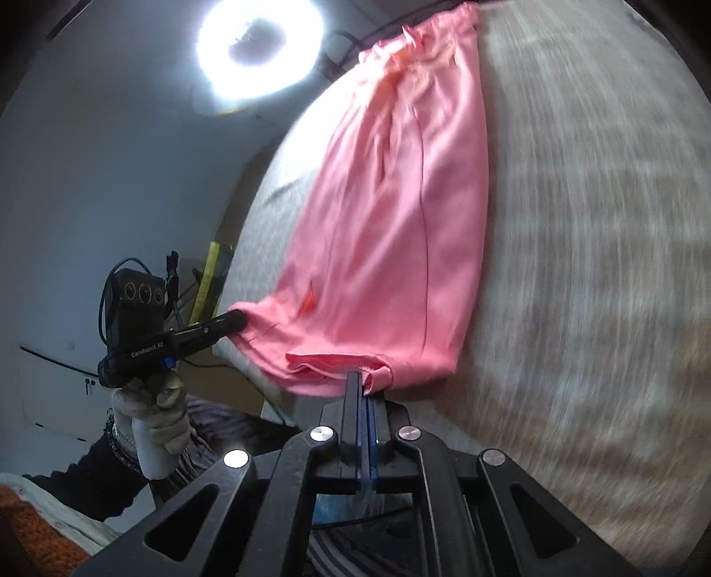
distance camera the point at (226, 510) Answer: 0.047 meters
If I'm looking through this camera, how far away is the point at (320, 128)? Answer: 0.419 meters
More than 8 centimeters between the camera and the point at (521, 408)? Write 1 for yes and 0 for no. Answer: 1
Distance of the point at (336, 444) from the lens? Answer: 0.078 meters
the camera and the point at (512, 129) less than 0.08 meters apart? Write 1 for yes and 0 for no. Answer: 0
